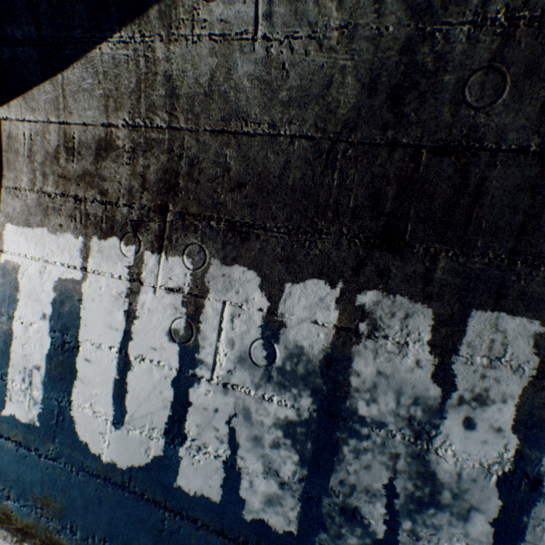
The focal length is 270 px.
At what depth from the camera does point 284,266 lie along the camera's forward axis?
1.06m

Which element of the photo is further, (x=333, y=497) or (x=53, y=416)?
(x=53, y=416)

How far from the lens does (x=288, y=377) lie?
1062mm

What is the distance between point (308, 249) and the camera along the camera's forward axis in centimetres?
103

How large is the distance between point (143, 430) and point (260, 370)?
0.64 meters

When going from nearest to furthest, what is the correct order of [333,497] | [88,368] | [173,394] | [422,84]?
[422,84] < [333,497] < [173,394] < [88,368]

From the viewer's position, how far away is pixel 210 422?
1151 mm

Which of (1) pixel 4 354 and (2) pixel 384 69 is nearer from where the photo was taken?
(2) pixel 384 69

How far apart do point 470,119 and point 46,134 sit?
1.80 m

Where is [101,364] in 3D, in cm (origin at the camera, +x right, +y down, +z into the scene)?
(-81, 43, 129)

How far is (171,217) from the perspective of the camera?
118 cm

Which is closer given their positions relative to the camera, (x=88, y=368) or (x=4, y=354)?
(x=88, y=368)

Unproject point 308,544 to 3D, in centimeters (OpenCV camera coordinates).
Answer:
(14, 105, 106)

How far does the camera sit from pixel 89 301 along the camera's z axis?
4.26 feet

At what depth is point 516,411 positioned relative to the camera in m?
0.88

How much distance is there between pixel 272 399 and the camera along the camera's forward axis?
108 centimetres

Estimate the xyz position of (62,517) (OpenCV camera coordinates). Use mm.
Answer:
(-1057, 1233, 1372)

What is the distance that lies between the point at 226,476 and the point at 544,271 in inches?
54.3

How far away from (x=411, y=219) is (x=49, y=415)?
1.90 meters

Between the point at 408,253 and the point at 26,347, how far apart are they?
1.86 metres

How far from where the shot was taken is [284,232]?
41.4 inches

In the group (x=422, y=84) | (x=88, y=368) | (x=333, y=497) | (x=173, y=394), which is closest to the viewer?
(x=422, y=84)

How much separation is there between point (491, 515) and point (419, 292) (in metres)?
0.77
